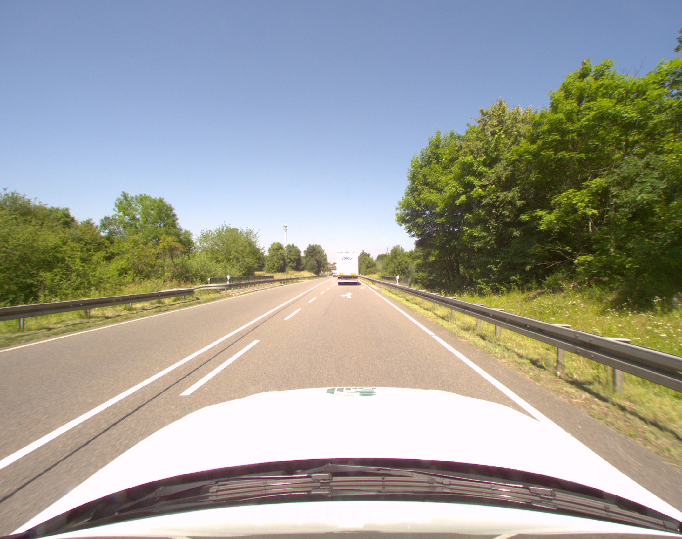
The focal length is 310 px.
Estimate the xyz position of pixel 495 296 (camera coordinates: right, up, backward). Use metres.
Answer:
(7.23, -1.25, -14.23)

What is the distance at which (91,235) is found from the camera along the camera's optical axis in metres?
26.2

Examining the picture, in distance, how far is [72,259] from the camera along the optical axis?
13967 mm

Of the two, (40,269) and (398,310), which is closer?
(398,310)

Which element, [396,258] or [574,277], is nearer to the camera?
[574,277]

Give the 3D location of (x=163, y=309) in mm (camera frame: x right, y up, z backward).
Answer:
(-7227, -1611, -12728)

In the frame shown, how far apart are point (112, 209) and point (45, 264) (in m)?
37.6

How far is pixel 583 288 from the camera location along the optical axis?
10.2 m

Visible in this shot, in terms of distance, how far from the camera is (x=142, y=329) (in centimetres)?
870

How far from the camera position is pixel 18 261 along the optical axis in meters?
12.4

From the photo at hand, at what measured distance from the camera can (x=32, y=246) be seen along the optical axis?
1276 cm

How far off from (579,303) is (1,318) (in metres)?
15.4

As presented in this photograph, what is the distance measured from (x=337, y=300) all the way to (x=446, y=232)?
374 inches

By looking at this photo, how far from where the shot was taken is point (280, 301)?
648 inches

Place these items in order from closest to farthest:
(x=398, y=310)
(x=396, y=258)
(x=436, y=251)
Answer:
(x=398, y=310) < (x=436, y=251) < (x=396, y=258)

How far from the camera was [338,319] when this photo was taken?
976 cm

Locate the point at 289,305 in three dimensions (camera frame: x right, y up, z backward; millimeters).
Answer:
(-2315, -1644, -14077)

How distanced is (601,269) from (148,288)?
67.6ft

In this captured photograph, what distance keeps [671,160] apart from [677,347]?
158 inches

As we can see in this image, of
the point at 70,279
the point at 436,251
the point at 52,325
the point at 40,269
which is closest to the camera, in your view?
the point at 52,325

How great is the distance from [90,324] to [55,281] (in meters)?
5.86

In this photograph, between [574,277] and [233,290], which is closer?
[574,277]

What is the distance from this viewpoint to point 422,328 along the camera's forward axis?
26.5 ft
